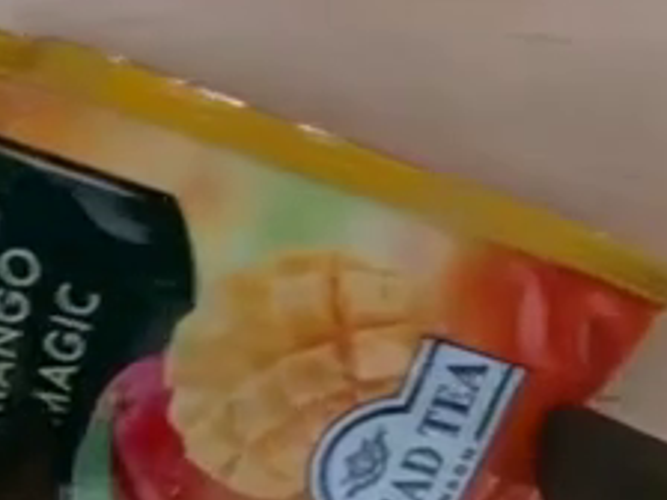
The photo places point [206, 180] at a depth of 9.4 centimetres.
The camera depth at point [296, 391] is 10.2 centimetres.
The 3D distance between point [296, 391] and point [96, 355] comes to 2.1 centimetres.
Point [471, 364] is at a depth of 10.2 centimetres.
